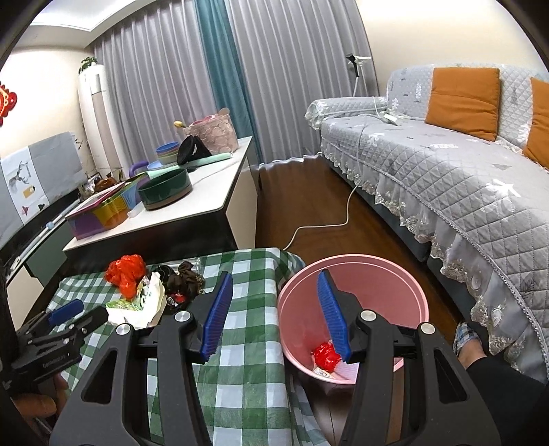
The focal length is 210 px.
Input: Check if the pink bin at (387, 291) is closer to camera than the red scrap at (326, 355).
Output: Yes
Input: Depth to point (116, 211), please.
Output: Approx. 42.7cm
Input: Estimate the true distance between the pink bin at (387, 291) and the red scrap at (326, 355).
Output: Approx. 23.4cm
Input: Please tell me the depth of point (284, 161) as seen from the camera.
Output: Approx. 218.3cm
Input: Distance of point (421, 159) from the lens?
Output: Approx. 46.6cm
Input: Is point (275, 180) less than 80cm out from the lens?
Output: No
